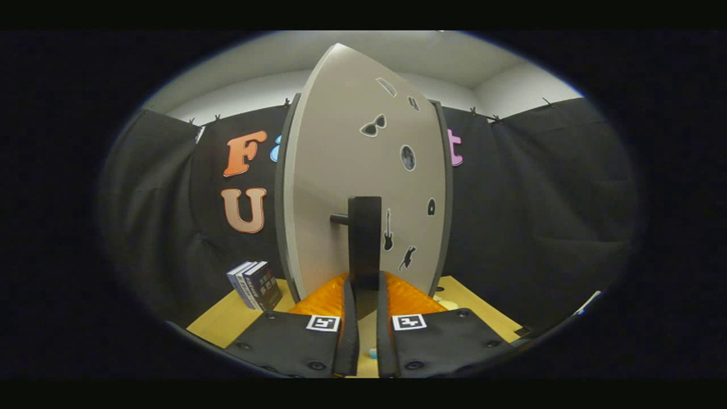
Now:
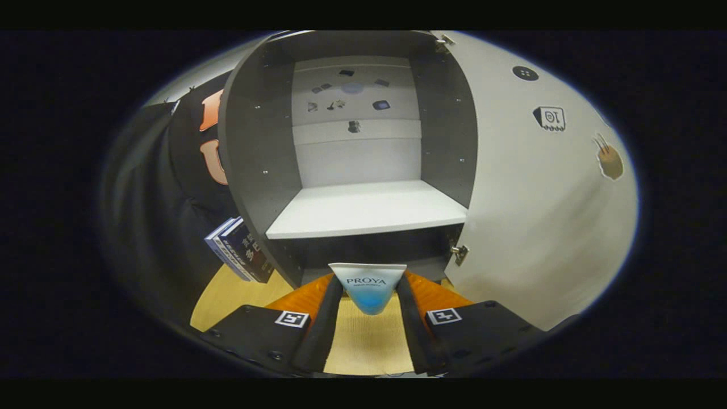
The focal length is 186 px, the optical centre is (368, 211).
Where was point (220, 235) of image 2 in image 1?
[244, 273]
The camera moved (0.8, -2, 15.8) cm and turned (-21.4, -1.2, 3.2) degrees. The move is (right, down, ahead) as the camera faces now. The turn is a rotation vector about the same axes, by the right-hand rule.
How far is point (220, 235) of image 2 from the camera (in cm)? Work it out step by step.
Same point in image 1: (244, 273)
Lens distortion: too large to triangulate
Estimated depth ≈ 39.6 cm
